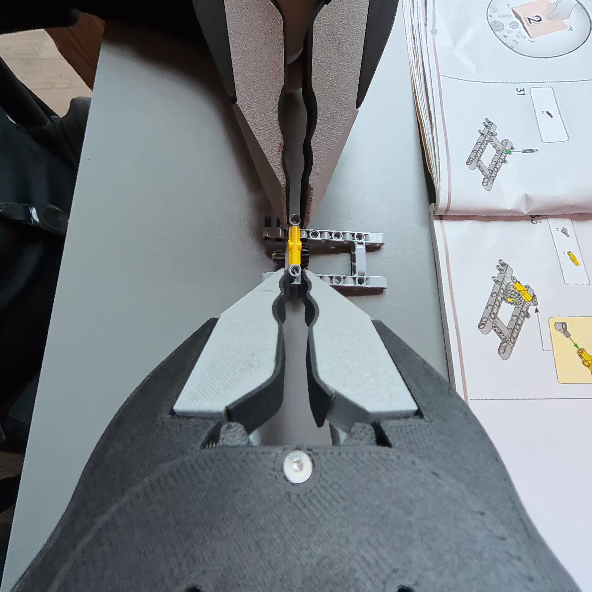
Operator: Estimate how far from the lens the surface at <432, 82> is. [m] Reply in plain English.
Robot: The surface at <432, 82> is at a depth of 0.199 metres.
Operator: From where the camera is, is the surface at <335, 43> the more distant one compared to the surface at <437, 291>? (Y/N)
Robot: N
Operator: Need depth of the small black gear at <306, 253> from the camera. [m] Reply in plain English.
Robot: The scene depth at the small black gear at <306, 253> is 0.168 metres.
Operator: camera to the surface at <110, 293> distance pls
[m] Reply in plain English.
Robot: Measured from the camera, the surface at <110, 293> is 0.183 metres away.
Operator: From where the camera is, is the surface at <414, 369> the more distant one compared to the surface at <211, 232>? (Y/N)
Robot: N
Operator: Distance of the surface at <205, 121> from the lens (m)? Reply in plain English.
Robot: The surface at <205, 121> sits 0.209 metres from the camera.
